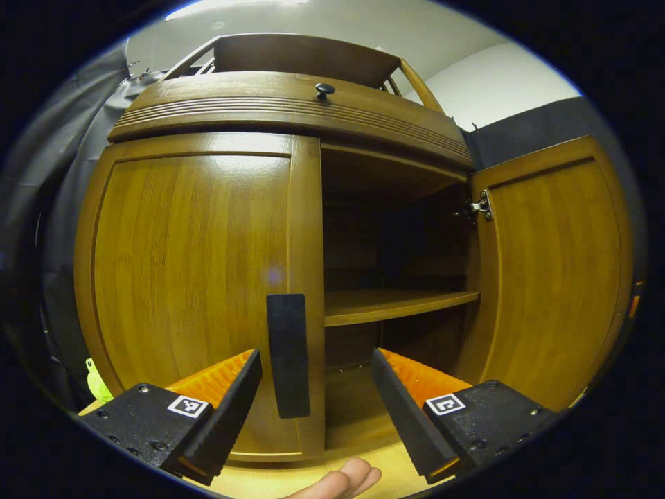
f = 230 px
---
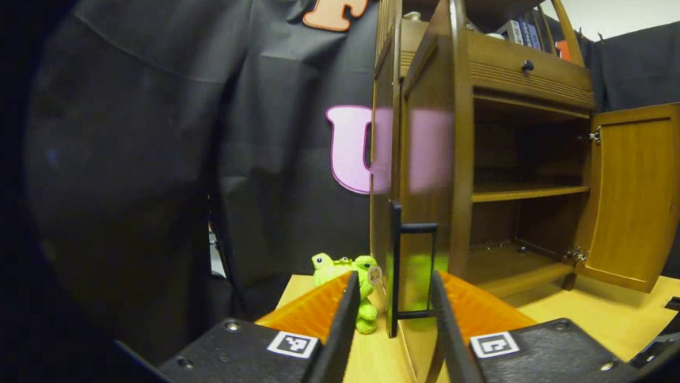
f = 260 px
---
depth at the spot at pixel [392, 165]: 15.8 inches
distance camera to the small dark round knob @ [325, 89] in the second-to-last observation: 8.3 inches
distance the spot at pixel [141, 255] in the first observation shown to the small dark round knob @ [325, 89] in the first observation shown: 11.6 inches
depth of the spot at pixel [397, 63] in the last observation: 14.5 inches
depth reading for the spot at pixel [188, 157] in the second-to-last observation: 6.5 inches
